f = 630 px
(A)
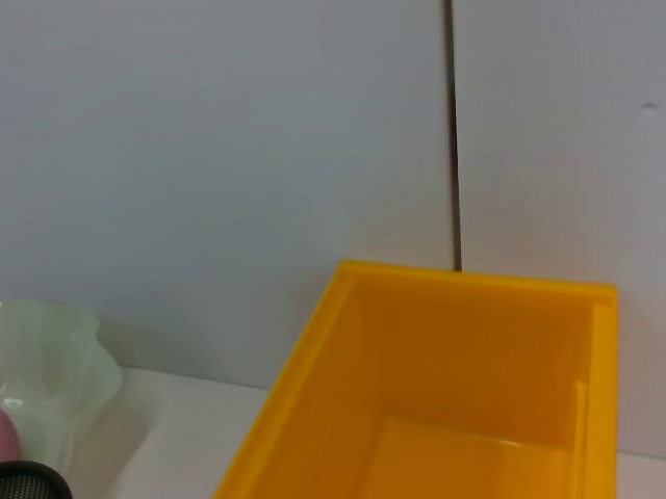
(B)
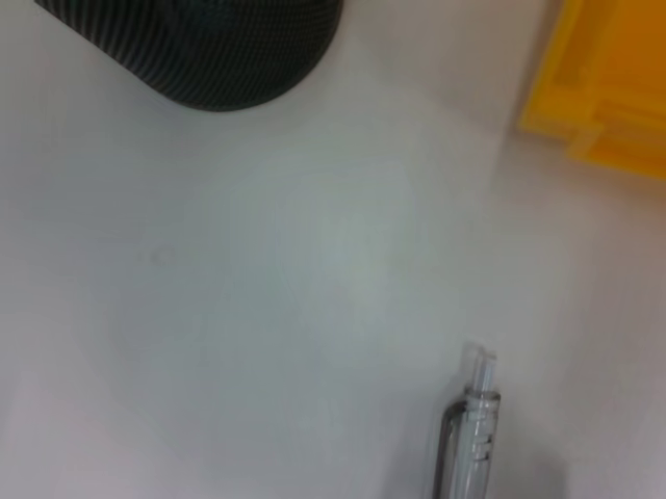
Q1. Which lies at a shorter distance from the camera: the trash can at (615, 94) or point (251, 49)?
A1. The trash can at (615, 94)

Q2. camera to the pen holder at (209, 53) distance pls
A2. 16.1cm

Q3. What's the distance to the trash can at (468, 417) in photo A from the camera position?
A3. 37.5cm

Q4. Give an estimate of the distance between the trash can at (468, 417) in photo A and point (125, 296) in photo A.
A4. 24.0cm

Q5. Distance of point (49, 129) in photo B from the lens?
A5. 21.3cm

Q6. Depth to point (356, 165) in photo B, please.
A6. 20.1cm

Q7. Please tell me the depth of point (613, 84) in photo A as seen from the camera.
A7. 25.2cm

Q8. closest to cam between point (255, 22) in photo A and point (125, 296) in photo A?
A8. Point (255, 22) in photo A

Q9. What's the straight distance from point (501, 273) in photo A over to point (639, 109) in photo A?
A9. 10.5cm

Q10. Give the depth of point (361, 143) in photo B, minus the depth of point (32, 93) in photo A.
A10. -14.9cm

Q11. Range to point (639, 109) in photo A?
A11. 25.5cm

